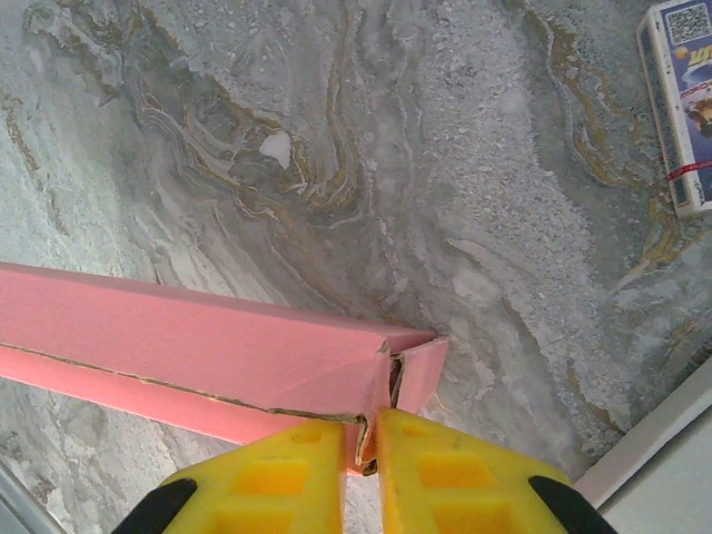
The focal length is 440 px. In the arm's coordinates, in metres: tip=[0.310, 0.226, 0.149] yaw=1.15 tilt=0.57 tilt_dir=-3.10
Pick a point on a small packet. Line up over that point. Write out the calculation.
Small packet: pixel (681, 106)
Spot straight below the gripper: (362, 432)
Offset right in the image ≈ 0.107 m
Offset up in the image ≈ 0.104 m
Image right, in the arm's axes = (cos(yaw), sin(yaw)) = (cos(1.15), sin(1.15)) = (0.408, 0.913)
Image up, in the arm's axes = (-sin(yaw), cos(yaw)) = (-0.913, 0.408)
Move = offset right × image right + offset up × image up = 0.107 × (0.408, 0.913) + 0.104 × (-0.913, 0.408) = (-0.051, 0.140) m
Target = tip + move = (0.310, 0.226) + (-0.051, 0.140) = (0.259, 0.366) m
Distance to move = √((-0.051)² + 0.140²) = 0.149 m
Lined up to begin with (within 0.02 m)? 0.149 ≥ 0.02, so no
